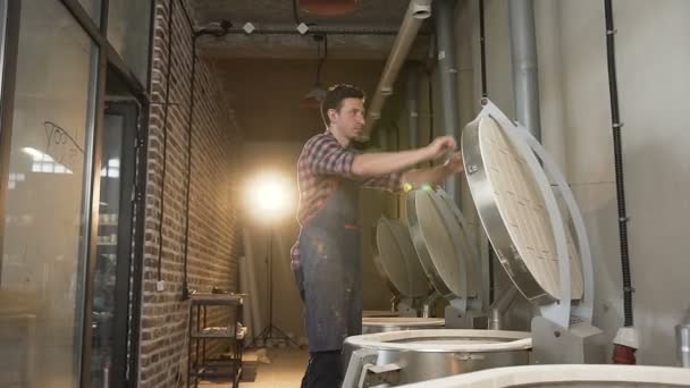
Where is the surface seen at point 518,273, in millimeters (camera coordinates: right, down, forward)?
(446, 206, 1599)

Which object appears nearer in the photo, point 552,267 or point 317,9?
point 552,267

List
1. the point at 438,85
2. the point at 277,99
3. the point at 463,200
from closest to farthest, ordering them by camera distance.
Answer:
1. the point at 463,200
2. the point at 438,85
3. the point at 277,99

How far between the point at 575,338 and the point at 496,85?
2329 millimetres

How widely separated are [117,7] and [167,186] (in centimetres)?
137

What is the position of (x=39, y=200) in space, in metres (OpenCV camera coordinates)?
(-1.20, 0.02, 2.42)

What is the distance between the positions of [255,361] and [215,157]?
234cm

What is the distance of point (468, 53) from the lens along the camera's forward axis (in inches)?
170

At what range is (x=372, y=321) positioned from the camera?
116 inches

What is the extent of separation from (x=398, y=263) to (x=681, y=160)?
2.59 meters

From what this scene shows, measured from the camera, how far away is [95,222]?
9.96 ft

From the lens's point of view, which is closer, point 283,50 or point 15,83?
point 15,83

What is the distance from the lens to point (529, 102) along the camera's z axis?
2.78m

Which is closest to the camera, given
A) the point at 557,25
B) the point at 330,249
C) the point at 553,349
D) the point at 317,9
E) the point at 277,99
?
the point at 553,349

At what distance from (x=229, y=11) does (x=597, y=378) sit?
4890 millimetres

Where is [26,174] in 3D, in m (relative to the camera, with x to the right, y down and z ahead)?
(-1.18, -0.07, 2.31)

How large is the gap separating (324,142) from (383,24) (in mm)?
3790

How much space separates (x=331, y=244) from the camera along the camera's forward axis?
7.06ft

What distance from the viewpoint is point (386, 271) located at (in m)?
4.29

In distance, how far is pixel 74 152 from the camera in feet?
9.18

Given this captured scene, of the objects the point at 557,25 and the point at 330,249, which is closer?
the point at 330,249

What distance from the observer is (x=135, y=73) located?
3795mm

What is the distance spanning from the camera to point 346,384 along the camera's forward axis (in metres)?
1.64
